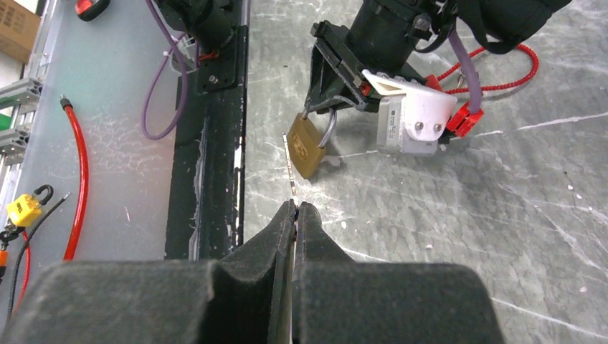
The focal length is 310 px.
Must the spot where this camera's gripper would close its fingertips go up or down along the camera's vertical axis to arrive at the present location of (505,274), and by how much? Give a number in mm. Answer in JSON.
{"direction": "down", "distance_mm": 82}

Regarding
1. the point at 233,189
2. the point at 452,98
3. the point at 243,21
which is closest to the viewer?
the point at 452,98

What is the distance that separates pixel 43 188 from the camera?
55.2cm

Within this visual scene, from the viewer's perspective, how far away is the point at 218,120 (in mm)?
475

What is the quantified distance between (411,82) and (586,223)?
8.37 inches

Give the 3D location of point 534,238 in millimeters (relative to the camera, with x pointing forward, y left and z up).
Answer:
(297, -217, -65)

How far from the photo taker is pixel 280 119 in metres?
0.437

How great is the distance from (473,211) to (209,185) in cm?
33.9

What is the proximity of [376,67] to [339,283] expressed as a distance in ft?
0.803

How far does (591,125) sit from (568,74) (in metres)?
0.060

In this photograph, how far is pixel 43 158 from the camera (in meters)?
0.596

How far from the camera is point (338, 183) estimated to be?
0.381 metres

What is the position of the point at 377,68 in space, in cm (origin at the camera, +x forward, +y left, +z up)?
(25.2, -5.5, 8.3)

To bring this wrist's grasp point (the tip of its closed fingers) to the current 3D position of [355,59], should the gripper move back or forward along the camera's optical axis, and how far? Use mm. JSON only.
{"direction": "forward", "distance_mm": 101}

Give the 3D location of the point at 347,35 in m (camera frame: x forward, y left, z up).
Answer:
(0.273, -0.033, 0.119)

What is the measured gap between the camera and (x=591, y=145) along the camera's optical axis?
0.304m

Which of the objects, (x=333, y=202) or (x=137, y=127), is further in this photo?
(x=137, y=127)

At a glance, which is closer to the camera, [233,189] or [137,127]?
[233,189]

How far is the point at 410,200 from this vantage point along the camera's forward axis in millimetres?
347

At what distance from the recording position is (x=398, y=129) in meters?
0.222

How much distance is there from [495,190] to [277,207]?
250 millimetres

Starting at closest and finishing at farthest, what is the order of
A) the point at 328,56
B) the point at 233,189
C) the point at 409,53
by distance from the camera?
the point at 409,53 < the point at 328,56 < the point at 233,189

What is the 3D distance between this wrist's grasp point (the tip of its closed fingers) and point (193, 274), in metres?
0.116

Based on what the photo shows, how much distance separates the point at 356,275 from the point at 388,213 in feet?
1.085

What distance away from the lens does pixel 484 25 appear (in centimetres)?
23.3

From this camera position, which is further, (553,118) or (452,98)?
(553,118)

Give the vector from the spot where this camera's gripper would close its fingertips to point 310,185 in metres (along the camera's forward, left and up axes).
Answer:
(0.243, -0.007, 0.000)
